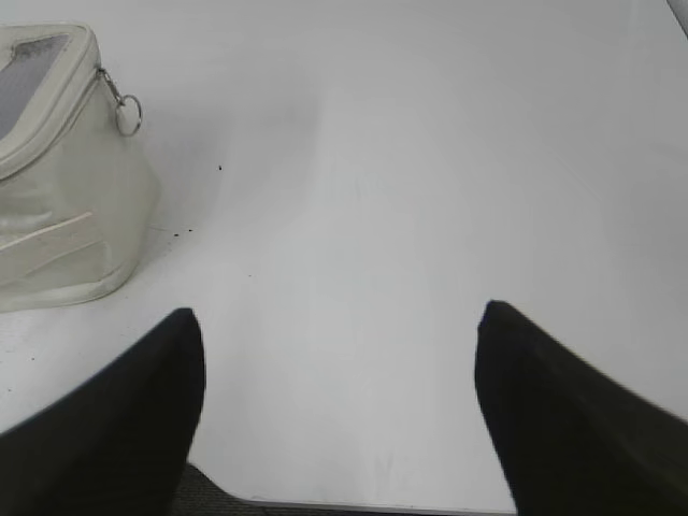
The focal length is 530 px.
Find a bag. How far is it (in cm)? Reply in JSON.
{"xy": [58, 205], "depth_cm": 31.6}
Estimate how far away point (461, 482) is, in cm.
29.7
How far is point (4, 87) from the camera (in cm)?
31.6
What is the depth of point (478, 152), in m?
0.447
